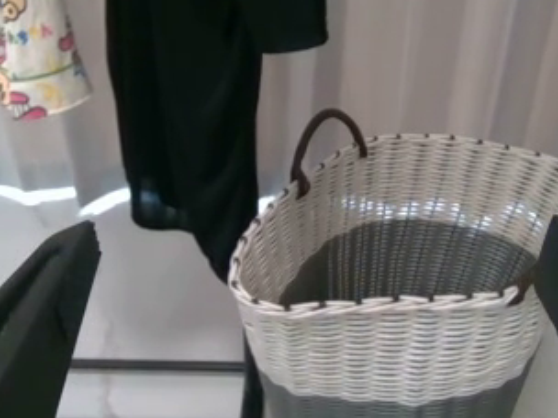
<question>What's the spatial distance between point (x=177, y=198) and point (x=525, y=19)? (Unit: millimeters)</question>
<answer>840</answer>
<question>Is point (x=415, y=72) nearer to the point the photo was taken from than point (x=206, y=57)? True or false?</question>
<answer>false</answer>
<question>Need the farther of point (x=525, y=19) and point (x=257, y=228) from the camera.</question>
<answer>point (x=525, y=19)</answer>
